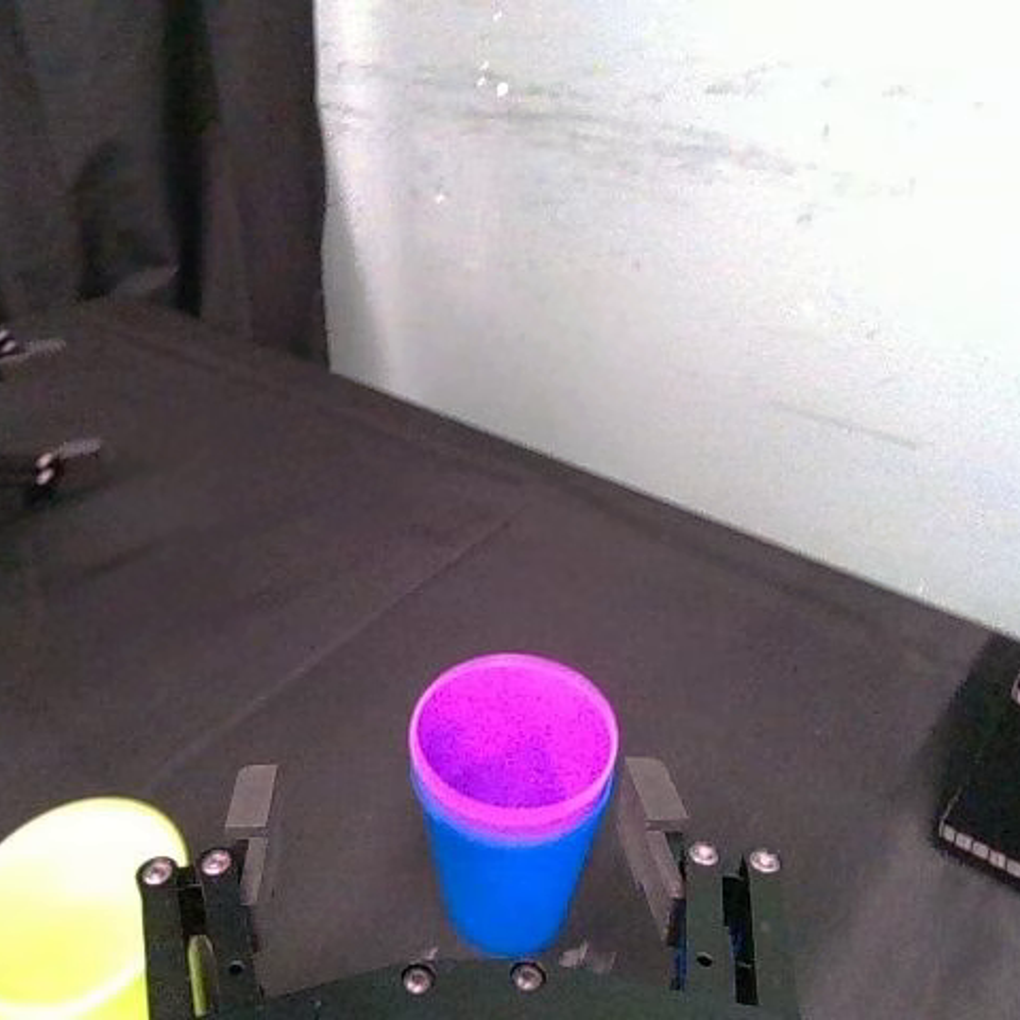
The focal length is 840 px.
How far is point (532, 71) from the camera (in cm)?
75.9
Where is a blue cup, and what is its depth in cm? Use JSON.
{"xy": [506, 880], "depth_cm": 25.6}
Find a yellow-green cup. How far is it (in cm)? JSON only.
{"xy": [60, 931], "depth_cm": 25.0}
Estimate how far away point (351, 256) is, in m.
1.05
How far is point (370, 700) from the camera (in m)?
0.40
